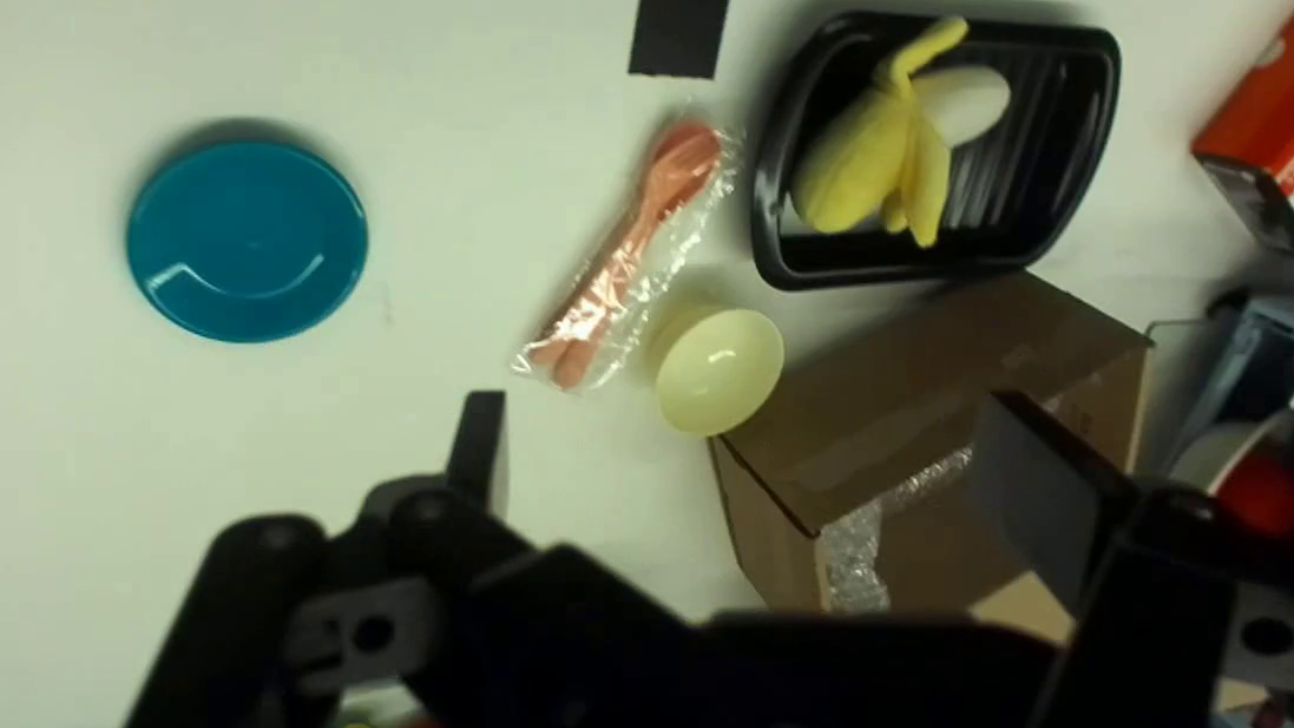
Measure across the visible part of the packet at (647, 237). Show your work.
Physical span ≈ 16.6 cm
Opposite edges: (554, 385), (718, 126)
Span in pixels = √((718 − 554)² + (385 − 126)²) = 307 px
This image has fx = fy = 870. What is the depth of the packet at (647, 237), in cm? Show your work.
Distance from the camera = focal length × physical span / span in pixels = 870 × 16.6 / 307 = 47.0 cm
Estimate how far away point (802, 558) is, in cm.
47.9
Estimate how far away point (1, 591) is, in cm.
41.9
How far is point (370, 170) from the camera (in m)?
0.396
